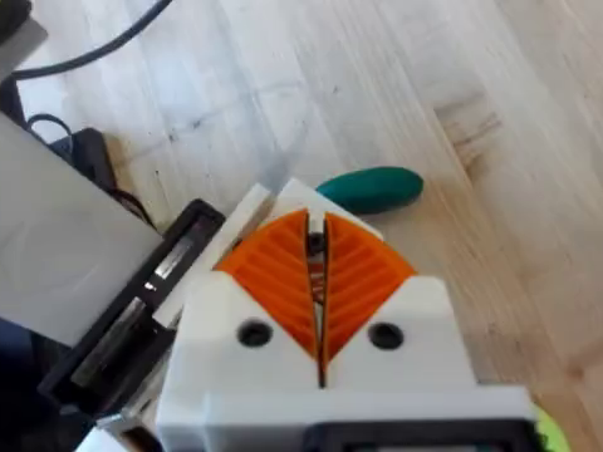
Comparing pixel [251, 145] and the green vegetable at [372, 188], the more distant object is pixel [251, 145].
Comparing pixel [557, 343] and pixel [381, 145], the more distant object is pixel [381, 145].
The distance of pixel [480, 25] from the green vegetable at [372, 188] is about 7 inches.
